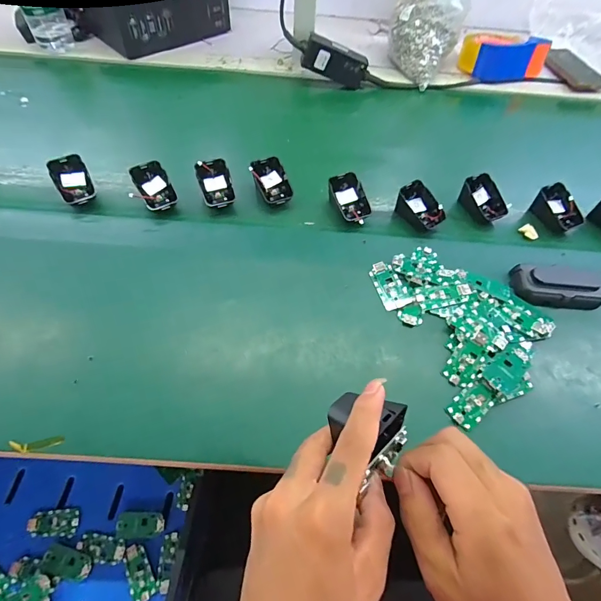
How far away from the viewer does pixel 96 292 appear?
0.464m

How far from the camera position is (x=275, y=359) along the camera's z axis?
1.423 feet

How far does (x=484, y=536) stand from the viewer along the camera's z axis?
19.2 cm

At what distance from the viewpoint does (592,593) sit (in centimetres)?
80.7

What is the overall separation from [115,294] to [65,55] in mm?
591

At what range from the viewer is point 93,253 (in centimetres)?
49.5

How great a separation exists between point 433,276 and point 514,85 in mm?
570

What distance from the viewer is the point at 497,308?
461 millimetres

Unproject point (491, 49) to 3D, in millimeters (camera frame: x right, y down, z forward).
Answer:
(357, -468, 728)

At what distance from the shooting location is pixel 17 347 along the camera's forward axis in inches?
16.38

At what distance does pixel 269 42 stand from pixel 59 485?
879 mm

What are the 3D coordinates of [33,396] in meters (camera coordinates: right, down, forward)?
(-0.268, 0.096, 0.391)

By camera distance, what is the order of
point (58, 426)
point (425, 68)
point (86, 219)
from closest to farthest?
point (58, 426) < point (86, 219) < point (425, 68)

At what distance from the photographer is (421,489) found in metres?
0.228

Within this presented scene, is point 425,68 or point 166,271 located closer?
point 166,271

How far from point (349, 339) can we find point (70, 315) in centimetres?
31.8

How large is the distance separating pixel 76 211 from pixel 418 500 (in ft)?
1.771

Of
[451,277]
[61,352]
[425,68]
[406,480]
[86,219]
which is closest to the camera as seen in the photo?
[406,480]

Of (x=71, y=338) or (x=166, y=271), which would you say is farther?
(x=166, y=271)

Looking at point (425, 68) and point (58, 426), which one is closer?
point (58, 426)

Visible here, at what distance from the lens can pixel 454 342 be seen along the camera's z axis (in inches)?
17.26

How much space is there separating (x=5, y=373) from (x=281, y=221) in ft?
1.193

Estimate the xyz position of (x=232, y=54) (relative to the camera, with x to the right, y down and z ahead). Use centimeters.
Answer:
(-13.6, -49.1, 77.7)
